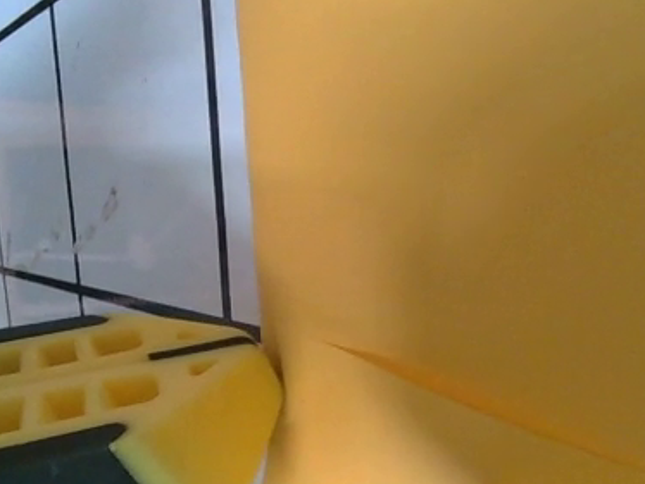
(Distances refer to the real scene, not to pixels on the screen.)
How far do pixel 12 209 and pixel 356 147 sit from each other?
0.222 meters

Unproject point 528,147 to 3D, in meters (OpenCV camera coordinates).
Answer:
(0.028, -0.013, 0.096)

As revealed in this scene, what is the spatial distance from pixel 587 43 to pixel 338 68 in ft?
0.154

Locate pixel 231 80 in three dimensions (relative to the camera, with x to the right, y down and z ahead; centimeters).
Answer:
(-2.0, -3.6, 15.3)

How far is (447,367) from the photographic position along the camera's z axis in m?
0.111

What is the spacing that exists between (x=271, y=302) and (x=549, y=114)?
0.075 m

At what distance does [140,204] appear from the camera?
0.196 m

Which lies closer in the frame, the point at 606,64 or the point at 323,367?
the point at 606,64

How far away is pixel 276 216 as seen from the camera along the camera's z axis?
14.2 centimetres

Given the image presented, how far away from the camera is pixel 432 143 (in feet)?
0.356

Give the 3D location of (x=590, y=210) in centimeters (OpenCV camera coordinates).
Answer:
(3.4, -0.4, 8.9)

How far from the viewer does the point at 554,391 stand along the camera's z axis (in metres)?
0.095

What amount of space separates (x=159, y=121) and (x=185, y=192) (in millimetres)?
22

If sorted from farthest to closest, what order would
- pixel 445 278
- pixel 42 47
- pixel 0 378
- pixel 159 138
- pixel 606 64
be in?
pixel 42 47 → pixel 159 138 → pixel 0 378 → pixel 445 278 → pixel 606 64

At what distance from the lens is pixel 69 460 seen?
10.5 centimetres

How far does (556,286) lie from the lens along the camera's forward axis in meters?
0.094

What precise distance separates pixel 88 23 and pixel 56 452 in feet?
0.484

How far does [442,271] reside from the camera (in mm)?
109

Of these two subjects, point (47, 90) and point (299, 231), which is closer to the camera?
point (299, 231)

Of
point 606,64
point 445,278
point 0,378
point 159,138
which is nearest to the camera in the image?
point 606,64

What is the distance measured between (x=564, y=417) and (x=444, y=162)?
0.041 m

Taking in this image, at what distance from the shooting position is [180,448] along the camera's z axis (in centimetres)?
11.5

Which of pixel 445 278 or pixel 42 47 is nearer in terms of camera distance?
pixel 445 278
